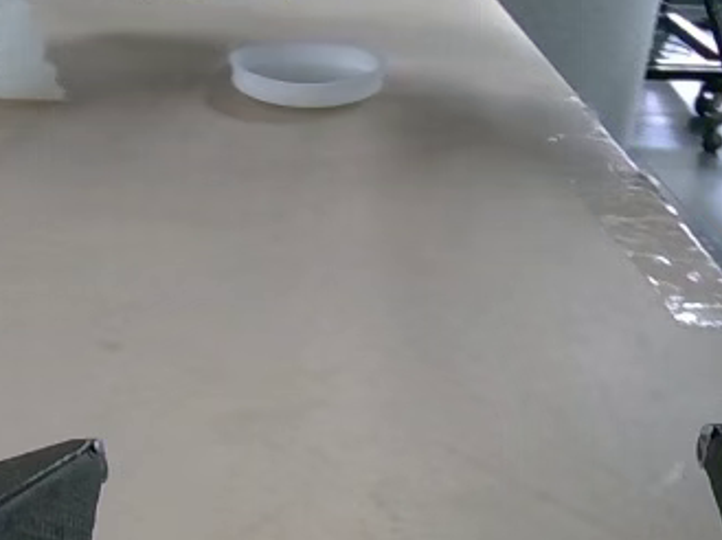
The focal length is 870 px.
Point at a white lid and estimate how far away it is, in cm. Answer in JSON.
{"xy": [281, 73], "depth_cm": 37.6}
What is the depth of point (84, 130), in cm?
31.6
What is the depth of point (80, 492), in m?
0.091
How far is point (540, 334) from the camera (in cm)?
21.5
